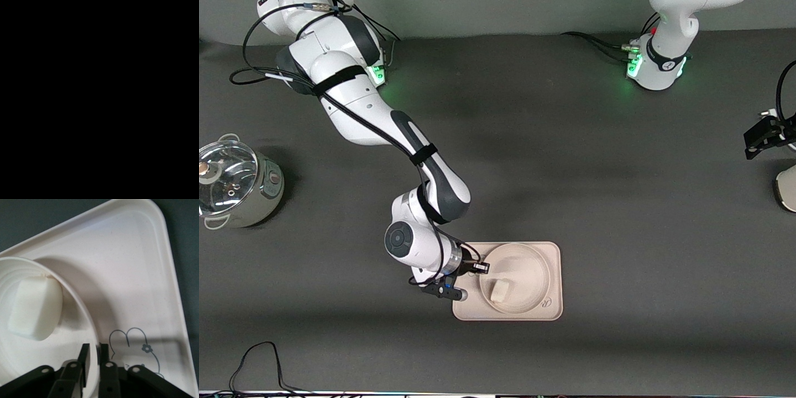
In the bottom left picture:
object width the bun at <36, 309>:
4 centimetres
